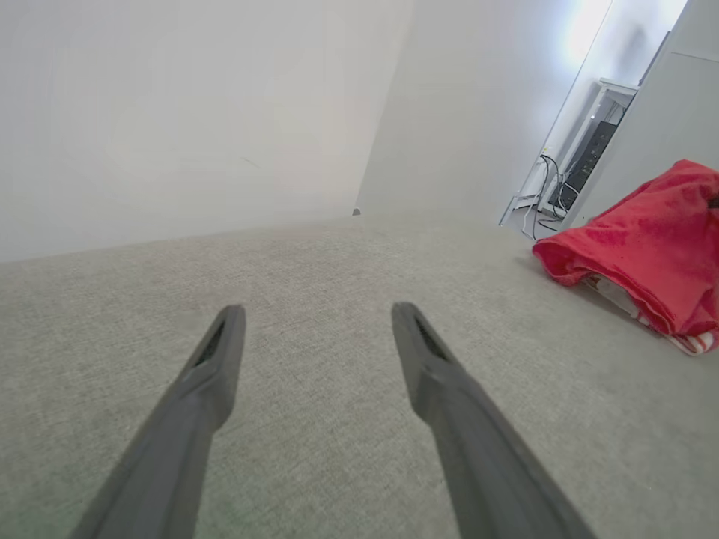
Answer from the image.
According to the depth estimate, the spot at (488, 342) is 9.6in from the camera.
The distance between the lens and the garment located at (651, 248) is 14.9in.
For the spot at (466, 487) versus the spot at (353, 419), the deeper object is the spot at (353, 419).
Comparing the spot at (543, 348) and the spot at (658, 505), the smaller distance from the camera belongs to the spot at (658, 505).
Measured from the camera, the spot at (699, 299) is 13.9in away.
